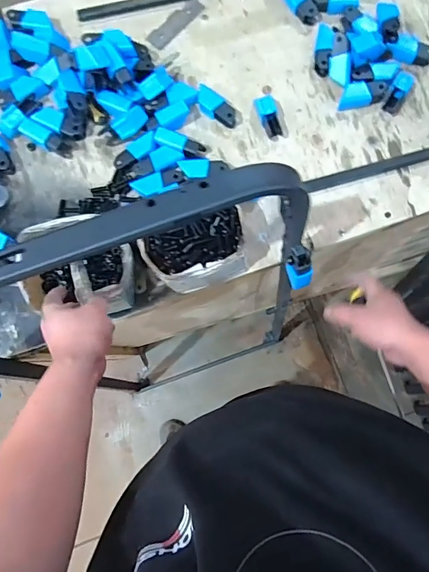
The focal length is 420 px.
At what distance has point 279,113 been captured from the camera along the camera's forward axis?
751mm

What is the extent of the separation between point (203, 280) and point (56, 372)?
0.267 meters

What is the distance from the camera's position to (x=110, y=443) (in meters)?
1.377

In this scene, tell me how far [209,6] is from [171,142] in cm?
30.9

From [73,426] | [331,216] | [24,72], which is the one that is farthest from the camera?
[24,72]

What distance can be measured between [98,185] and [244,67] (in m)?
0.335

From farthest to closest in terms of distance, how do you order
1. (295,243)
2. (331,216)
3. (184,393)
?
(184,393) > (331,216) > (295,243)

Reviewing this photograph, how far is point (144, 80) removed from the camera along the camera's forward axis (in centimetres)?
73.2

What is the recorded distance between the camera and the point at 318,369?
1.381m

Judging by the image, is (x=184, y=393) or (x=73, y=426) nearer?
(x=73, y=426)

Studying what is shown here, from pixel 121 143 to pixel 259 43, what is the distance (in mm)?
322

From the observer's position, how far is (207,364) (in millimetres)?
1426

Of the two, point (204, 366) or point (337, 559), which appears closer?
point (337, 559)

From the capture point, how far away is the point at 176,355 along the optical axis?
1.410 m

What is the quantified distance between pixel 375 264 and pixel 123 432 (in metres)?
0.974

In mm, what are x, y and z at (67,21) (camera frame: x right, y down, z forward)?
(-267, -484, 806)

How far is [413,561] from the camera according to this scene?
0.696 feet

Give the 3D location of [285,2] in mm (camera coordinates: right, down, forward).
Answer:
(135, -532, 798)

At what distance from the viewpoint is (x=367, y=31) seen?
0.737m

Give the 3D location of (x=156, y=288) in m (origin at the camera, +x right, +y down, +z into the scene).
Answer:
(-0.094, 0.005, 0.699)

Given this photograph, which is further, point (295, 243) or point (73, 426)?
point (295, 243)

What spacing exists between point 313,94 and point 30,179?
52.2 centimetres

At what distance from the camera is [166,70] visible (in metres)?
0.770
